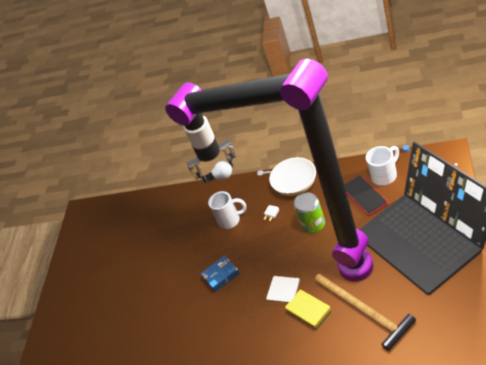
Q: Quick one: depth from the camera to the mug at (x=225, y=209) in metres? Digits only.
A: 2.19
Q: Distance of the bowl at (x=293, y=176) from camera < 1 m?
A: No.
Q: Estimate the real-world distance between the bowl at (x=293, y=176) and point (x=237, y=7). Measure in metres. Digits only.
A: 2.27
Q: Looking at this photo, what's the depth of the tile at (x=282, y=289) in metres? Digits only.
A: 2.03
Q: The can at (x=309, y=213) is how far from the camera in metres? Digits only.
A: 2.07
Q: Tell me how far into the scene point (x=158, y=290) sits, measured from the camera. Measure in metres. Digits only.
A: 2.17
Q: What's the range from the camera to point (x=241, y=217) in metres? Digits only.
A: 2.27
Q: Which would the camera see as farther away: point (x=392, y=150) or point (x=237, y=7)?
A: point (x=237, y=7)
